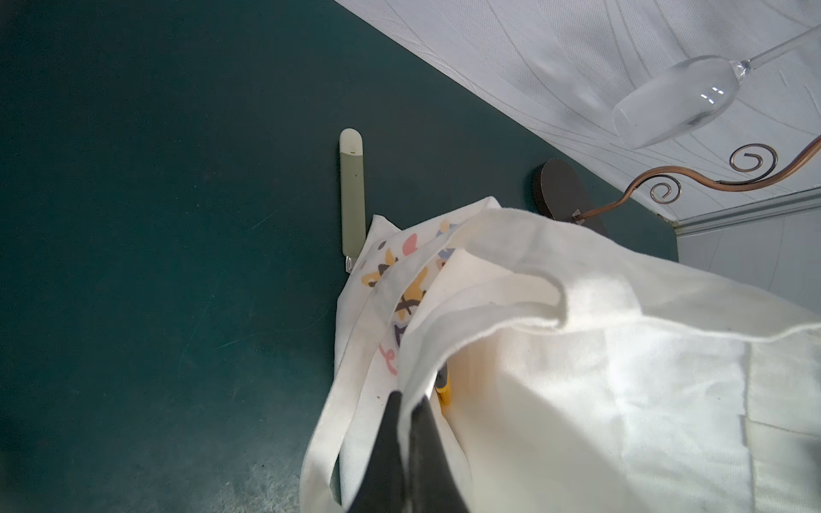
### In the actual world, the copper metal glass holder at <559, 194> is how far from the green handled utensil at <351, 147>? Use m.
0.358 m

